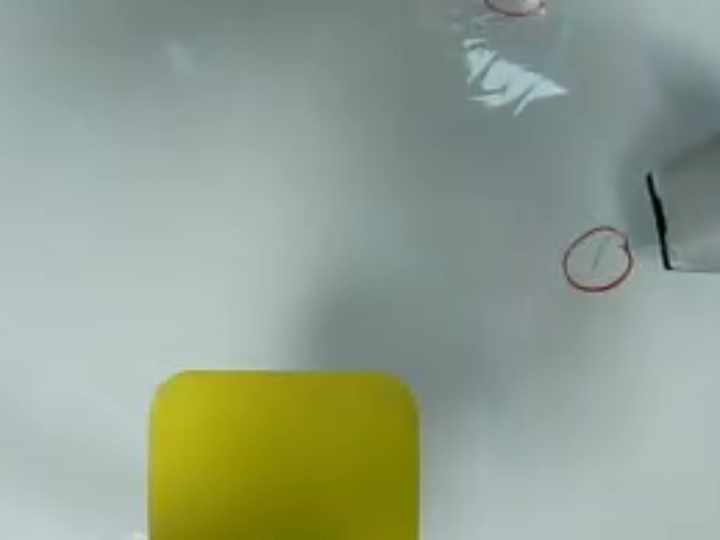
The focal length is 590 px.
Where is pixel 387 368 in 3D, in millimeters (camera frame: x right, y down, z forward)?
(12, 41, 243)

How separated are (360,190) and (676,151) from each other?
196mm

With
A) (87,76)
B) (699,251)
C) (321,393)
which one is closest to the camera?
(321,393)

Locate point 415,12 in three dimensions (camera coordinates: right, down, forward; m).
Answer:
(0.033, -0.139, 0.295)

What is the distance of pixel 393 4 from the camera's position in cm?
29.4

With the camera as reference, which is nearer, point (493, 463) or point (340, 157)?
point (493, 463)

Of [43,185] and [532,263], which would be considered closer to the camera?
[43,185]

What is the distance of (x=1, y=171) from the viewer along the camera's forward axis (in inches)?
9.22

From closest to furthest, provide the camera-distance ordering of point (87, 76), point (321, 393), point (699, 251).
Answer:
point (321, 393) < point (699, 251) < point (87, 76)

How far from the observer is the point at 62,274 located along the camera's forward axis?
22.8 cm

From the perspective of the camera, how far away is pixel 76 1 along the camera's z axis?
0.27 metres

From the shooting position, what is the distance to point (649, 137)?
0.996 feet

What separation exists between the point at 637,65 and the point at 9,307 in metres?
0.36

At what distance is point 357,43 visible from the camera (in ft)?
0.93

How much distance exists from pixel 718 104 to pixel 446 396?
277 millimetres

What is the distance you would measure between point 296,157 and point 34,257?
0.12 metres

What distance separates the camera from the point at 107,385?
0.22 metres

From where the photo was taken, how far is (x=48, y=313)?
0.22 m

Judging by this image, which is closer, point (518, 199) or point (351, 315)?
point (351, 315)

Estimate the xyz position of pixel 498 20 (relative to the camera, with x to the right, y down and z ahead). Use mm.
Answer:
(81, -141, 304)

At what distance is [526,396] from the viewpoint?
0.822 ft

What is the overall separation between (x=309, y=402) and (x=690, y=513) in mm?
261
